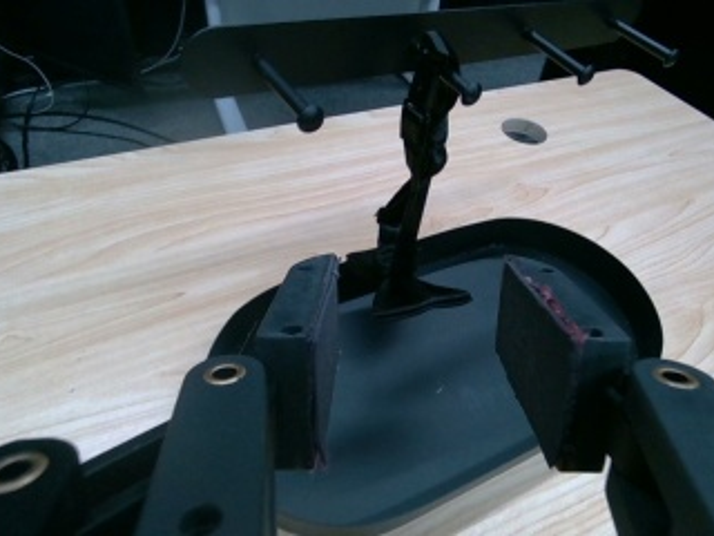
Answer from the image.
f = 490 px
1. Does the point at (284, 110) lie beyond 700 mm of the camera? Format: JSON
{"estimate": true}
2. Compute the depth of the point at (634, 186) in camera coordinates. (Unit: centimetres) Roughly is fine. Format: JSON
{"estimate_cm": 46}
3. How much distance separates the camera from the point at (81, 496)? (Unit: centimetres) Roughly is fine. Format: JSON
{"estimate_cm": 6}
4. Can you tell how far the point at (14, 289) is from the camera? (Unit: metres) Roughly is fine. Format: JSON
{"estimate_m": 0.33}
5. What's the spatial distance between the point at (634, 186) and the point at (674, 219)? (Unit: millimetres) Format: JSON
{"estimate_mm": 50}
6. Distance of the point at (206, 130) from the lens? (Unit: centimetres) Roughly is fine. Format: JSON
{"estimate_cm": 155}
